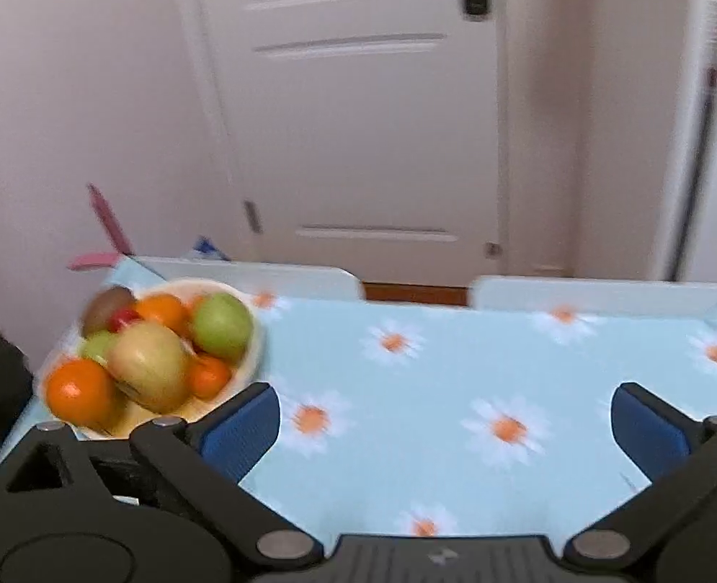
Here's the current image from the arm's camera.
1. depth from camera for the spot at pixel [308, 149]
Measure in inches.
~56.6 inches
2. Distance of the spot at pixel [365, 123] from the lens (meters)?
~1.340 meters
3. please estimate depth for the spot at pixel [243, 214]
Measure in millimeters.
~1649 millimeters
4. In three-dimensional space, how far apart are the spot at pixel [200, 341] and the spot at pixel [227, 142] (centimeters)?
~117.4 centimeters
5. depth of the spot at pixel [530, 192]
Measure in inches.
~52.7 inches
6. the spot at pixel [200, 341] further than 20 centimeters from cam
yes
